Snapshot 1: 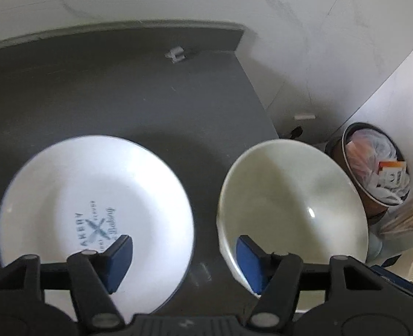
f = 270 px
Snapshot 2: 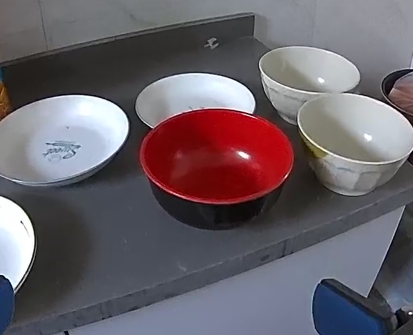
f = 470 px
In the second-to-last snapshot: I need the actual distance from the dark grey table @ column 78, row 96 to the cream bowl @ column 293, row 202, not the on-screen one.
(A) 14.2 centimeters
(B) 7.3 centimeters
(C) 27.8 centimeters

C

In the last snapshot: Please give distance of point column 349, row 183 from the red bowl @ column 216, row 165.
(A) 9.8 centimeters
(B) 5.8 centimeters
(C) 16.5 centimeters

C

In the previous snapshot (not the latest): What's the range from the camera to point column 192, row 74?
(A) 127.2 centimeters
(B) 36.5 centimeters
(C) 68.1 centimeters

B

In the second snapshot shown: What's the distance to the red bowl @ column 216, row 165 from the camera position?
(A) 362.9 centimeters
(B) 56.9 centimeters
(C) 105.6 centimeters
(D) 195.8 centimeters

B

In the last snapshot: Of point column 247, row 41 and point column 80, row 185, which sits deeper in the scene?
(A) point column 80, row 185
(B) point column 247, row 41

B

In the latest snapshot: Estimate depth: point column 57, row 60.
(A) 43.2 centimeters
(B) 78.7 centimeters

B

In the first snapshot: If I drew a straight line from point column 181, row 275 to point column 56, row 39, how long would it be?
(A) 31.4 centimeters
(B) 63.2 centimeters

A

